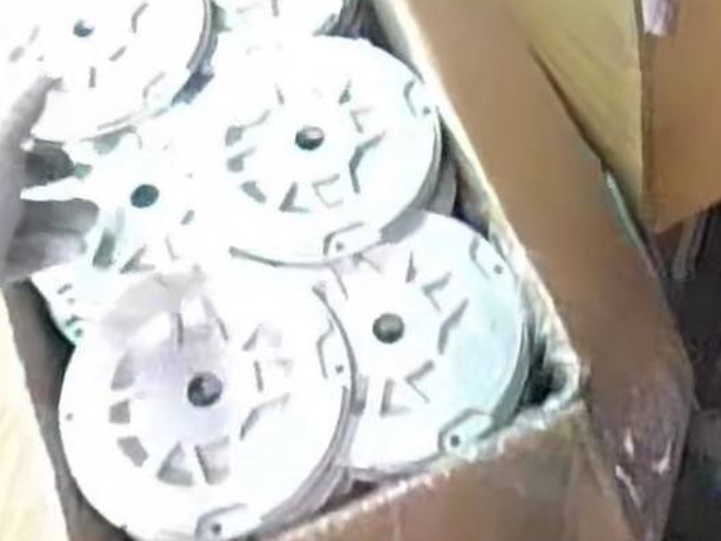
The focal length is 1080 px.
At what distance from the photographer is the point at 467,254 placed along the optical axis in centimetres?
57.6

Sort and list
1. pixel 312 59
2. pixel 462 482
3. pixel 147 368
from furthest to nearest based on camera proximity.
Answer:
pixel 312 59 > pixel 147 368 > pixel 462 482

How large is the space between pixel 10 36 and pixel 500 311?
1.063 feet

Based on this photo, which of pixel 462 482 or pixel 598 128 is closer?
pixel 462 482

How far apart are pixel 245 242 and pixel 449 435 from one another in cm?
14.9

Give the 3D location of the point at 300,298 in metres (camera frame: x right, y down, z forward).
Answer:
(-0.030, 0.014, 0.566)

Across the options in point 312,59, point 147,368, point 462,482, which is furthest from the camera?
point 312,59

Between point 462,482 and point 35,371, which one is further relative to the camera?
point 35,371

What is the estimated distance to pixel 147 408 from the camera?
555 millimetres

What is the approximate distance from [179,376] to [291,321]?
6.0cm

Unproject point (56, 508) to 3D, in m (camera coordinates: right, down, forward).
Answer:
(-0.140, 0.111, 0.541)

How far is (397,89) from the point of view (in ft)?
1.98

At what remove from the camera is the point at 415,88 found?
60.3 centimetres

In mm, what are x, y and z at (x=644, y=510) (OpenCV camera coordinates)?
(147, 124, 555)

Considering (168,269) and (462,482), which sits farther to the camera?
(168,269)

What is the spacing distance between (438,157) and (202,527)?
0.23 meters

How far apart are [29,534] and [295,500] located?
0.13 metres

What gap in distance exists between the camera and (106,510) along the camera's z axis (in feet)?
1.77

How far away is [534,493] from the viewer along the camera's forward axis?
516 mm

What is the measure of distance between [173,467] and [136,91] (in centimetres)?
21.8

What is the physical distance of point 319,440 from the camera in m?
0.54

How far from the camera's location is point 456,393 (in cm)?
54.7

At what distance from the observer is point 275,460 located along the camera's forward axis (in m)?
0.54
